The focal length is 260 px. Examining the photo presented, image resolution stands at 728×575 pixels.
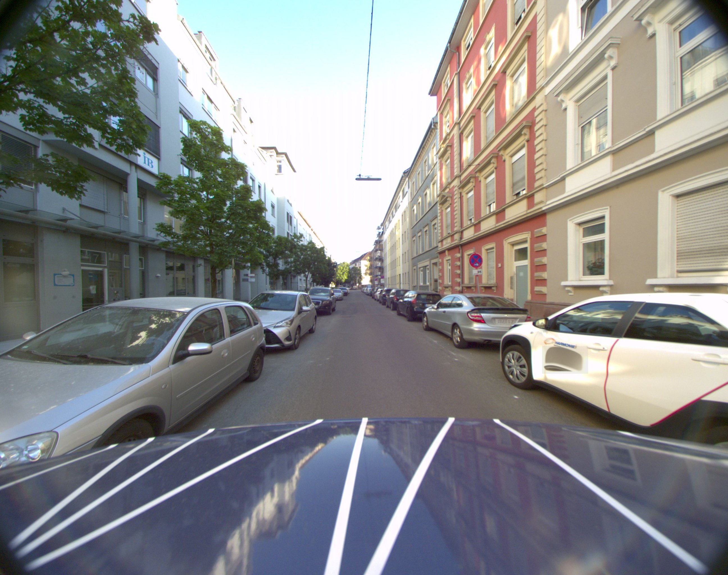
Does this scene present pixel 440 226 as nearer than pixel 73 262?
No

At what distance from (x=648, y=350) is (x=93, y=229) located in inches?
528

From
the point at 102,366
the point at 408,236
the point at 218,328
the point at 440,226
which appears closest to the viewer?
the point at 102,366

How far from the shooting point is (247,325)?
4.26 meters

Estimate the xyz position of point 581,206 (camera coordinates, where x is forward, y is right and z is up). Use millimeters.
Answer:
(7704, 6522, 2527)

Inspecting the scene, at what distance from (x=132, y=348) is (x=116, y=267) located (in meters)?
14.5

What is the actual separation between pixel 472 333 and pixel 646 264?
4.41m

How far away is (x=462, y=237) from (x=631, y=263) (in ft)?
34.0

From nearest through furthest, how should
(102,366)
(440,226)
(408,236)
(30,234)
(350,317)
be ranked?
(102,366) < (30,234) < (350,317) < (440,226) < (408,236)

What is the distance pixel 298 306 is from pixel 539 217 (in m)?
9.07

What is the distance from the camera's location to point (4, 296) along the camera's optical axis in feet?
24.2

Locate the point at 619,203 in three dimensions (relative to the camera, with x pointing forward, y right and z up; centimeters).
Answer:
(659, 655, 223)

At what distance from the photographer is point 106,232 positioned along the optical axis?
1037 cm

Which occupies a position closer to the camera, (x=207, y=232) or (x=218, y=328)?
(x=218, y=328)

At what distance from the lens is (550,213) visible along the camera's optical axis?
28.9 feet

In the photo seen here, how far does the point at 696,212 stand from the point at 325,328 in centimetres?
1070

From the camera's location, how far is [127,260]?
12.8m

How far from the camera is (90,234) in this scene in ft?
27.6

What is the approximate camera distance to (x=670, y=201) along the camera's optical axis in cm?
553

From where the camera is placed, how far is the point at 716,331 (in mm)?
1866

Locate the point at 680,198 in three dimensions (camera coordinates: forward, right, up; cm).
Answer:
(535, 659, 192)

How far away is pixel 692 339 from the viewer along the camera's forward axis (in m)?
1.99

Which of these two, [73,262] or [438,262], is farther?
[438,262]
